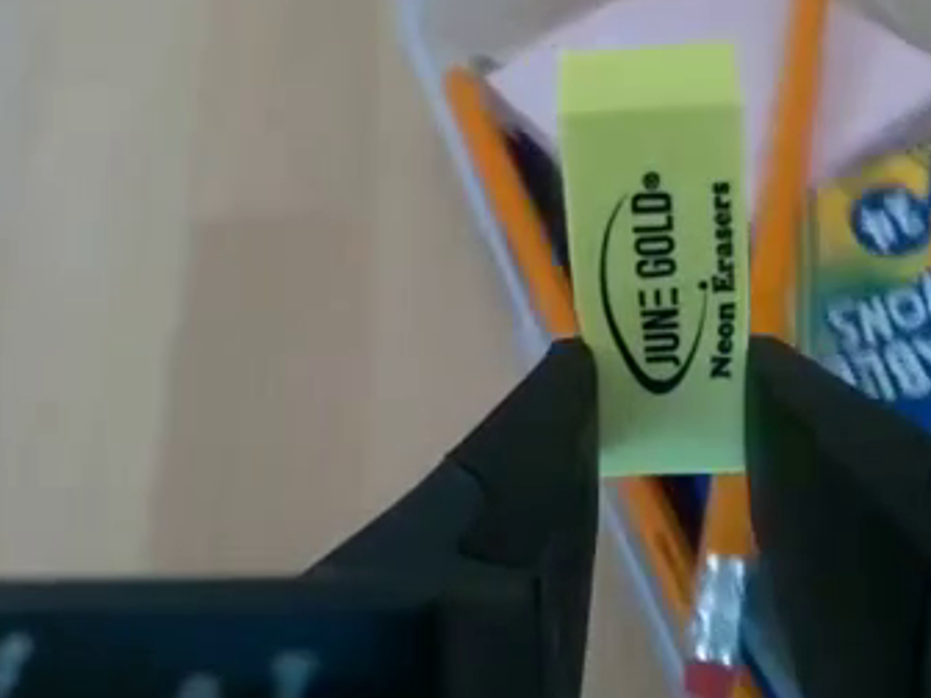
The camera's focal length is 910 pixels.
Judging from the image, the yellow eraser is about 5 cm long.
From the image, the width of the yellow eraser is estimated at 2 cm.
